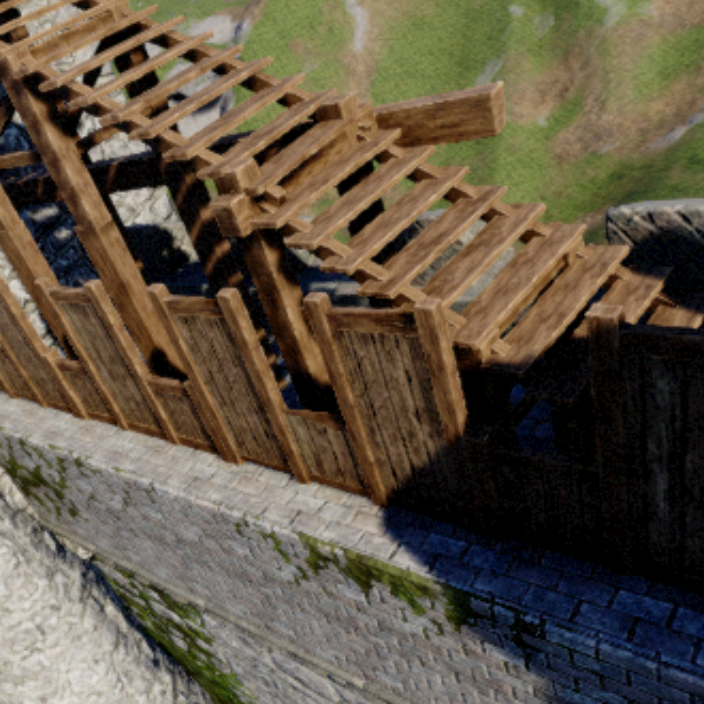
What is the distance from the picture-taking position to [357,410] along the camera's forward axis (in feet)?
18.5

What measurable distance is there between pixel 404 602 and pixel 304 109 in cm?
461

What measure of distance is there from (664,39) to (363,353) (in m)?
56.6

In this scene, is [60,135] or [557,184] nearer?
[60,135]

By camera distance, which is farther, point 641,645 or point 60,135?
point 60,135

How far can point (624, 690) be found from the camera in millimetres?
4840

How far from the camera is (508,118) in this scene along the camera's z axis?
178ft

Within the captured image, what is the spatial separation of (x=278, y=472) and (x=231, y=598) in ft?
7.86

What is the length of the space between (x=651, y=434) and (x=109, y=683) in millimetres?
11027

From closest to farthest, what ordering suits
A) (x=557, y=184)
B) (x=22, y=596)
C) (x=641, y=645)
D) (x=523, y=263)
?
(x=641, y=645) → (x=523, y=263) → (x=22, y=596) → (x=557, y=184)

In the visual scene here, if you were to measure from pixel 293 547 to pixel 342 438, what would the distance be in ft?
4.15

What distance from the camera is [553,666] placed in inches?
203

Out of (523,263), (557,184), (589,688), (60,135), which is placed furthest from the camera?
(557,184)

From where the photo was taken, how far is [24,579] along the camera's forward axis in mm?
10438

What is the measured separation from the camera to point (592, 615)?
488 cm

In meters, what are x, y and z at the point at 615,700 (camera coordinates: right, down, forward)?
(1.87, 2.55, 4.97)

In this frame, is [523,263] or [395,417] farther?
[523,263]

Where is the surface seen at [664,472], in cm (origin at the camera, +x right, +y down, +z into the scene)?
(188, 78, 442)

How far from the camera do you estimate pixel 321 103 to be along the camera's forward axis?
6777 millimetres

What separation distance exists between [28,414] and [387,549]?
6.46m

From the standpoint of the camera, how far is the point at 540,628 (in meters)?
4.94

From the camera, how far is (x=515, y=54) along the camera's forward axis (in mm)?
57155

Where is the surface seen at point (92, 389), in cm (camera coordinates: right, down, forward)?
(-338, 51, 844)
